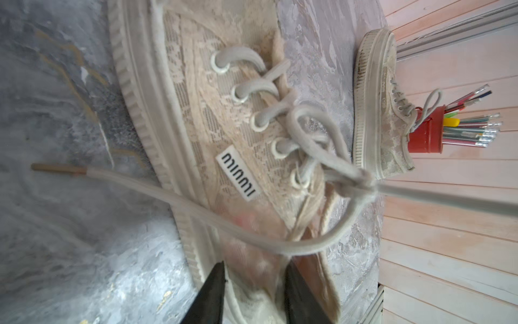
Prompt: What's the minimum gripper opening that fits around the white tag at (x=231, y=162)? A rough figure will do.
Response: Around 1 cm.

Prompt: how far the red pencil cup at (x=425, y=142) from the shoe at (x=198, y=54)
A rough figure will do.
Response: Around 47 cm.

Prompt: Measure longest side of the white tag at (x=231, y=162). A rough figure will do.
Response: Around 3 cm.

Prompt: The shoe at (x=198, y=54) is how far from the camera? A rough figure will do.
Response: Around 9 cm.

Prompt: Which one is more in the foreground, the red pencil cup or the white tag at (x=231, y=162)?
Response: The white tag.

